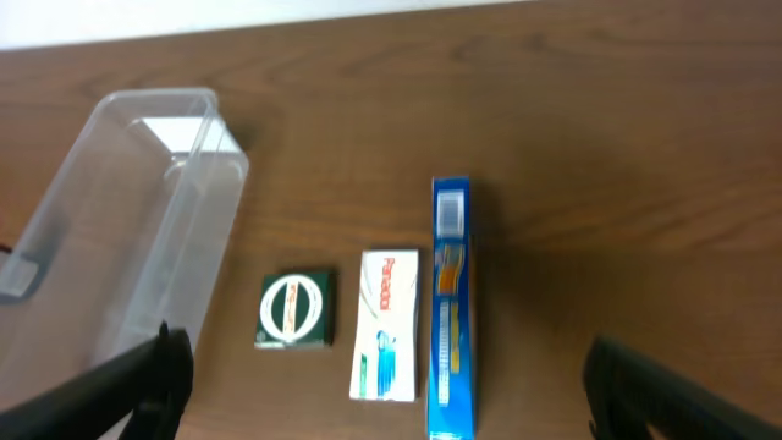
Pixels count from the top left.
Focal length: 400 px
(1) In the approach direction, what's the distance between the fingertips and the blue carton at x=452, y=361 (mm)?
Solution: About 105 mm.
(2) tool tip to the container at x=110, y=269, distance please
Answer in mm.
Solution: About 433 mm.
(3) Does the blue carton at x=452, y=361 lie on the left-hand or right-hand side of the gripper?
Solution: Right.
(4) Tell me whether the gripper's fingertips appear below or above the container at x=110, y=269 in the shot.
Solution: Below.
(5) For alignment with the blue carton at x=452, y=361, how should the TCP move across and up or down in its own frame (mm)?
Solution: Right 38 mm; down 101 mm.
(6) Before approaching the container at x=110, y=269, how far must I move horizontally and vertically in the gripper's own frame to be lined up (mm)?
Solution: Left 294 mm; down 150 mm.
